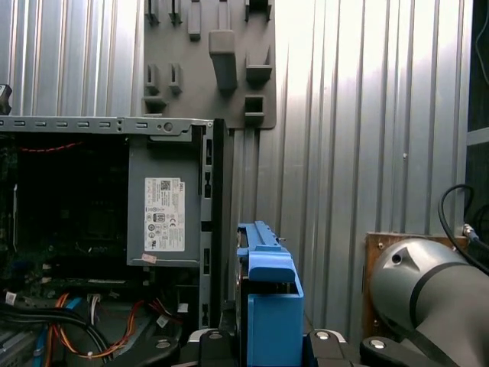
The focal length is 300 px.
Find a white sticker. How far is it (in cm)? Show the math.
Location: (163, 193)
Edge pixels: (164, 178), (164, 251)
Size in pixels = 251 - 178 = 73 px
True size ≈ 7.7 cm
Distance from the camera = focal length · true size / size in pixels = 300 · 7.7 / 73 = 31.6 cm
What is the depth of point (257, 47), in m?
0.473
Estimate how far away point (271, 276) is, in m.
0.106
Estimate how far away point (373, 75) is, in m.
0.481
